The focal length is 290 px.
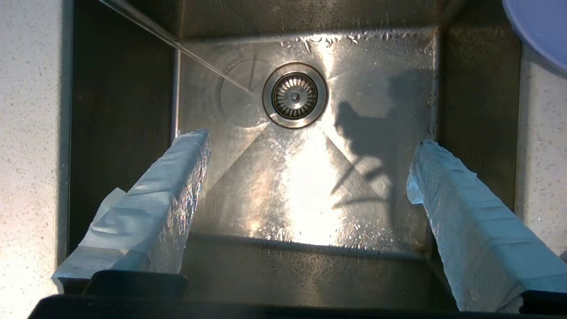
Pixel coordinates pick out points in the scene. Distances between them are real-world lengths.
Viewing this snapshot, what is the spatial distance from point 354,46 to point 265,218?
1.159ft

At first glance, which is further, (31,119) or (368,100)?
(368,100)

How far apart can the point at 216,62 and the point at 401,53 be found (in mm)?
343

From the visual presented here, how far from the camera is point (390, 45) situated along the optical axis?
1.628ft

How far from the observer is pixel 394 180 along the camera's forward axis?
0.494 meters

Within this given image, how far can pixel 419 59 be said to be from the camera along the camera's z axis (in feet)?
1.592

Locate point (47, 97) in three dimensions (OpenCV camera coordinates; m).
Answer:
(-0.305, -0.081, 0.364)

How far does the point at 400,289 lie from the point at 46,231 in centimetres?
48.8

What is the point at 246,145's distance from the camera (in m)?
0.551

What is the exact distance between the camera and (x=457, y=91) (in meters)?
0.399

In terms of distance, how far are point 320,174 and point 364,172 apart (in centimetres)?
7.8

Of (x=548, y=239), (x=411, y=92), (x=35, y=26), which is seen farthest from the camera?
(x=411, y=92)

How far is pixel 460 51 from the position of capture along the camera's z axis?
38.8 cm

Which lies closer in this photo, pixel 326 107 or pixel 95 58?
pixel 95 58

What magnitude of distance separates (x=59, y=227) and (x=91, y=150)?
4.32 inches

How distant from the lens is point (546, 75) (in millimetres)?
260

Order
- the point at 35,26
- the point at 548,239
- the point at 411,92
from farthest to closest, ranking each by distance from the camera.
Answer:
the point at 411,92, the point at 35,26, the point at 548,239

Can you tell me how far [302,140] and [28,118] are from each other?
40.1cm

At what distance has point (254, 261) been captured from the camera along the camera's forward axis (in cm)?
49.3

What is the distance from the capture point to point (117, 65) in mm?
444

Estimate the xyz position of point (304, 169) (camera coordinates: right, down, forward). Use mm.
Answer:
(36, 15, 528)

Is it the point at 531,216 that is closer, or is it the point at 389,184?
the point at 531,216

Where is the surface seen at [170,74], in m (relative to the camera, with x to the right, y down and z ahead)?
(-0.227, -0.172, 0.565)
